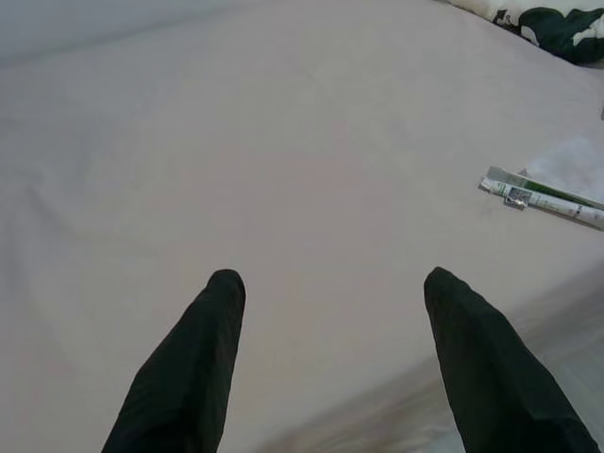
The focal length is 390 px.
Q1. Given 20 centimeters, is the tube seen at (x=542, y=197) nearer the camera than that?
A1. No

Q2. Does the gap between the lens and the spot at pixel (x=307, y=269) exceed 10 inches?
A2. Yes

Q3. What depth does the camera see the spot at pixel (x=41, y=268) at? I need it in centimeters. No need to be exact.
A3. ~45 centimeters

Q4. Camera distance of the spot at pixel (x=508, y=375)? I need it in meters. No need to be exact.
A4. ~0.07 meters

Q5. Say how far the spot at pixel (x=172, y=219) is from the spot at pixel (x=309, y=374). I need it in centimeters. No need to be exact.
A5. ~26 centimeters

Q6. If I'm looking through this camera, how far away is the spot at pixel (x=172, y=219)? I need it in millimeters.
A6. ~483 millimeters

